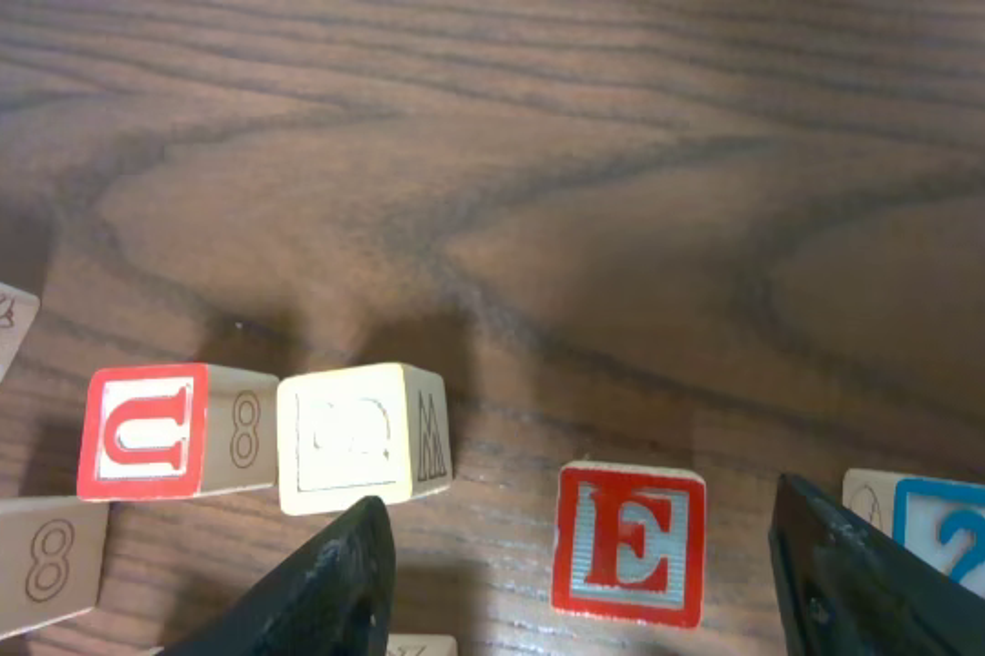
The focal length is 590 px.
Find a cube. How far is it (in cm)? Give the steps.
Position in the image: (363, 445)
Opposite edges: (279, 446), (448, 427)
Size in pixels = √((448 − 279)² + (446 − 427)²) = 170 px
True size ≈ 3.9 cm
Depth = focal length × true size / size in pixels = 590 × 3.9 / 170 = 13.5 cm
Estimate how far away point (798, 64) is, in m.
0.167
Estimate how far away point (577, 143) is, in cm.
16.9
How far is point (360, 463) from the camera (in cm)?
12.7
